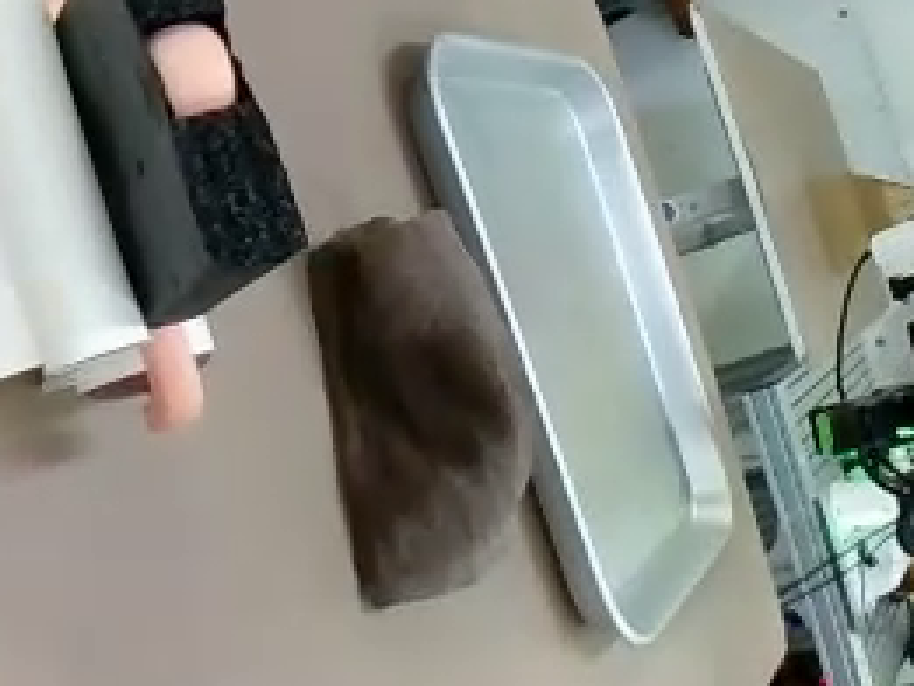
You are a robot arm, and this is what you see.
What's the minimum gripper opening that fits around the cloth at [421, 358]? ~0.079 m
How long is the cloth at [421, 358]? ~0.156 m
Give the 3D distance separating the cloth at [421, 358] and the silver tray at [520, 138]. ~0.330 m
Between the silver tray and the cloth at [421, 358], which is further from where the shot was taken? The silver tray
